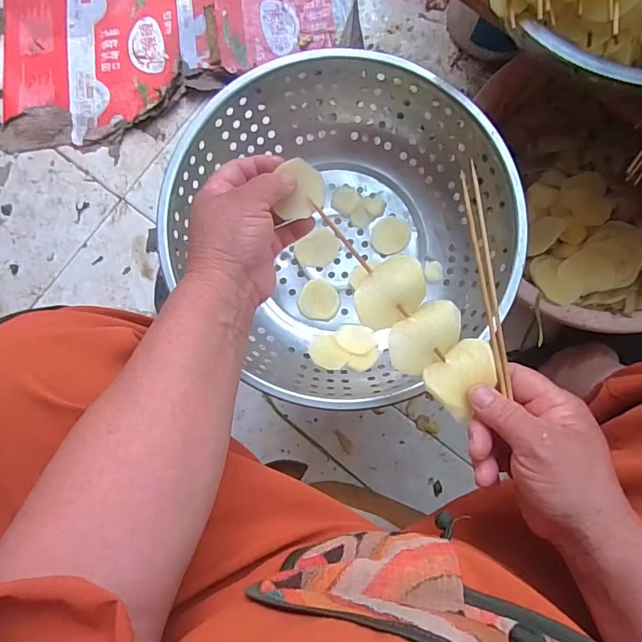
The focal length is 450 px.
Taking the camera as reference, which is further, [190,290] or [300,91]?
[300,91]

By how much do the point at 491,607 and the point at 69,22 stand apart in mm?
1026

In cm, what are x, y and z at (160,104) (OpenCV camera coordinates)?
(-26.9, -36.4, 76.3)

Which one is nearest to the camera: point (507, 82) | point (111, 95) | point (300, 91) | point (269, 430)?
point (300, 91)

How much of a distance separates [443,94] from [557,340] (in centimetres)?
40.5

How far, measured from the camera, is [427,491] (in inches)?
26.96

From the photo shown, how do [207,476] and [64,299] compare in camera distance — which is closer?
[207,476]

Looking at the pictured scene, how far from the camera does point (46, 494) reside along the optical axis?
0.228m

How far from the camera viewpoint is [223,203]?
0.313 m

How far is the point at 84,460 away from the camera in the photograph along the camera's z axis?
237 millimetres

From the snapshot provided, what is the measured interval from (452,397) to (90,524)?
0.233m

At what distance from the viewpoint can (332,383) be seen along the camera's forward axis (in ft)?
1.472

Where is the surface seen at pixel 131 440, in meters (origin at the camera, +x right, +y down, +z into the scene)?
(-0.102, 0.064, 0.243)

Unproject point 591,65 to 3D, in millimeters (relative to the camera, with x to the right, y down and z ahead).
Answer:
(220, -207, 369)

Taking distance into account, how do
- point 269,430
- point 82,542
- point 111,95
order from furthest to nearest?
point 111,95 > point 269,430 > point 82,542

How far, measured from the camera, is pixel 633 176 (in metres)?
0.462

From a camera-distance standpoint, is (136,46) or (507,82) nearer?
(507,82)

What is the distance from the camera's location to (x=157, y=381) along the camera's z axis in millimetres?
263

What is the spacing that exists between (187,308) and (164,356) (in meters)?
0.034

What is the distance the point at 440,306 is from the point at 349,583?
0.633ft

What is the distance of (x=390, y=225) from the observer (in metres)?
0.514

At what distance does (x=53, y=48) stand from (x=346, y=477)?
0.882 m

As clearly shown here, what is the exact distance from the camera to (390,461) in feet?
2.302
